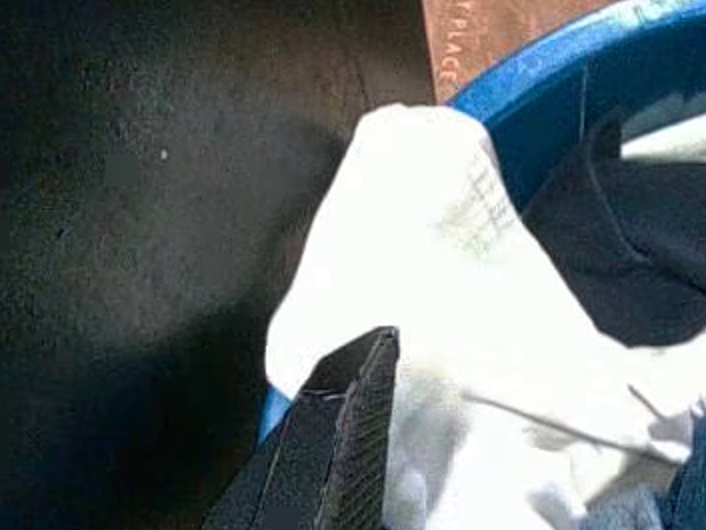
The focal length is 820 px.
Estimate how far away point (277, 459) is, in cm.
8.4
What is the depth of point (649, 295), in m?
0.270
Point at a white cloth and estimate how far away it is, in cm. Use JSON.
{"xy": [527, 415], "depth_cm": 22.9}
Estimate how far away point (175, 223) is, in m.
0.175
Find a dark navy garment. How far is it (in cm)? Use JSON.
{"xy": [665, 249], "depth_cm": 26.4}
